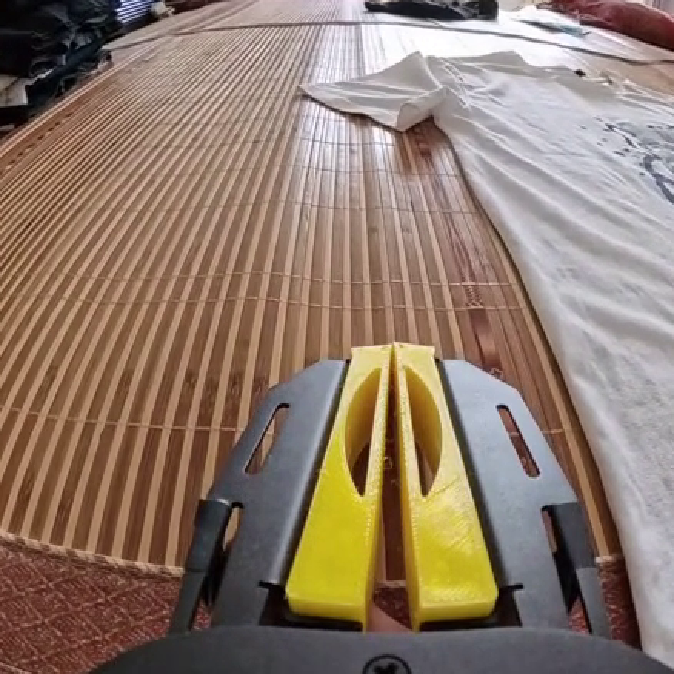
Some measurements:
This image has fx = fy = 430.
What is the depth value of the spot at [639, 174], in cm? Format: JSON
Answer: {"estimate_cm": 38}
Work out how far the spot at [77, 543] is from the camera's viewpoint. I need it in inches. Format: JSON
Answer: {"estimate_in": 6}
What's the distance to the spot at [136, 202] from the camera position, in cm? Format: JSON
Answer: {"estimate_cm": 33}
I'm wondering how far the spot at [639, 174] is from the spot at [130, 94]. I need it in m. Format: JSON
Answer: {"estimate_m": 0.68}
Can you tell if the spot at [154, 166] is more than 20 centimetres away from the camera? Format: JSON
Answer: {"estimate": true}
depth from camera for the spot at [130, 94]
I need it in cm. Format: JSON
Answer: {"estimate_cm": 56}
